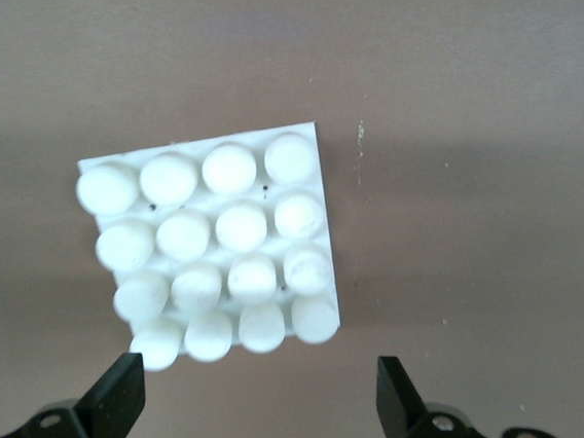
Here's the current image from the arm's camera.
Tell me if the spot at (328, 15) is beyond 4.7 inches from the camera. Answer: yep
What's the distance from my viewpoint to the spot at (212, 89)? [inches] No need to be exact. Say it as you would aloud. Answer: eight inches
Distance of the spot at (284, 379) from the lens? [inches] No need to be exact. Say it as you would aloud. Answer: ten inches
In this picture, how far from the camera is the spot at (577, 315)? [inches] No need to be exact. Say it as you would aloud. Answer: ten inches
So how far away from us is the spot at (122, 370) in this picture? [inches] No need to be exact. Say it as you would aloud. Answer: five inches
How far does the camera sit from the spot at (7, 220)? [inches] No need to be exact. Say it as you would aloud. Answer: nine inches
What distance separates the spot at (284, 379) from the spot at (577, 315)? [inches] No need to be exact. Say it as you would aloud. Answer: eight inches
